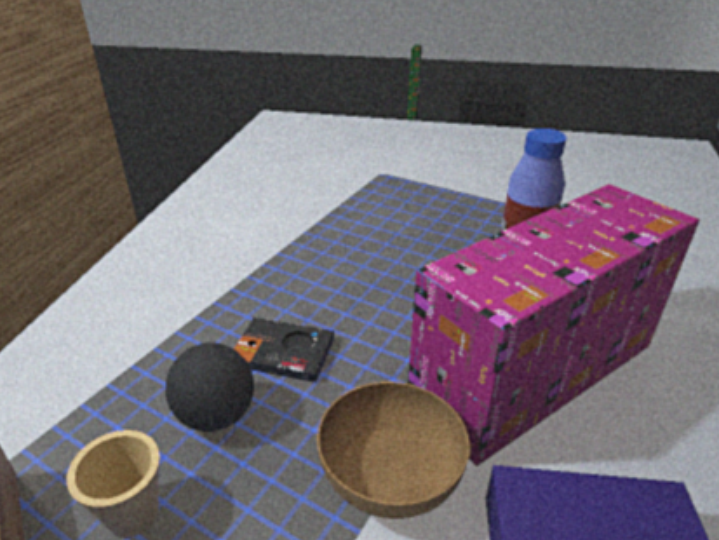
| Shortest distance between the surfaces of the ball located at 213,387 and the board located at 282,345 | 2 centimetres |
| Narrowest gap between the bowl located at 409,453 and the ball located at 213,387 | 5 centimetres |
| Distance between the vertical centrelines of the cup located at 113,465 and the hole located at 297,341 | 16 centimetres |
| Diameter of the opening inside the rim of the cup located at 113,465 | 4 centimetres |
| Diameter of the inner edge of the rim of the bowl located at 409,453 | 8 centimetres |
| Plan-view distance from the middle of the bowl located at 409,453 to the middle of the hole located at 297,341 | 13 centimetres |
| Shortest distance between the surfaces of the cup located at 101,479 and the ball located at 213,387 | 3 centimetres |
